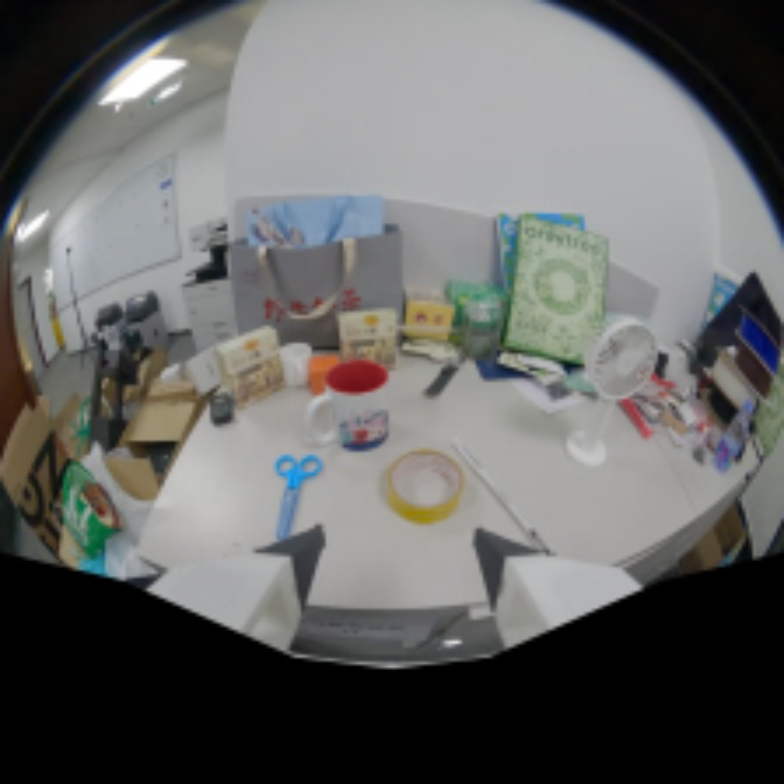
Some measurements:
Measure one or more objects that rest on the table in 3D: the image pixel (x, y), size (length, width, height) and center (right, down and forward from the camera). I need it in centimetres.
yellow tape roll: [425, 484], [9.6, 8.5, 3.2], [4.0, 10.7, 33.7] cm

